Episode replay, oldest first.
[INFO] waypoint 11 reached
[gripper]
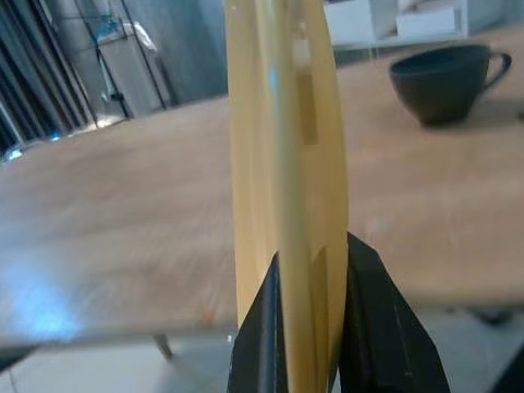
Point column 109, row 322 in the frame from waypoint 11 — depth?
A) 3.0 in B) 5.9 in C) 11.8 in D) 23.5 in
C
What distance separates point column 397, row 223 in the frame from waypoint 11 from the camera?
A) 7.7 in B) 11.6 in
B
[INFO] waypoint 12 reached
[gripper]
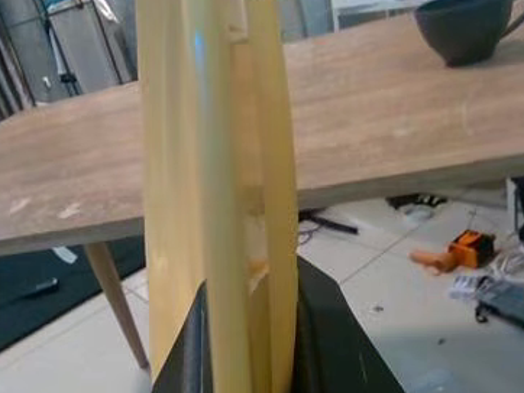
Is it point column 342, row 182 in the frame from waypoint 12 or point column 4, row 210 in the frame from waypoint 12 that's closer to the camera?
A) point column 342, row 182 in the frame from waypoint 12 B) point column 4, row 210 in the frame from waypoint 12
A
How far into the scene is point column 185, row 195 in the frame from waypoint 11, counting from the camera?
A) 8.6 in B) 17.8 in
B
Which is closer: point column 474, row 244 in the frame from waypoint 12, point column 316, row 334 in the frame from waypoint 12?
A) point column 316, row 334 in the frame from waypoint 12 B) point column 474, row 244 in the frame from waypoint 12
A
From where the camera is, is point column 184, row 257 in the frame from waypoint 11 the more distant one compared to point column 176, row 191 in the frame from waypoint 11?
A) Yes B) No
B
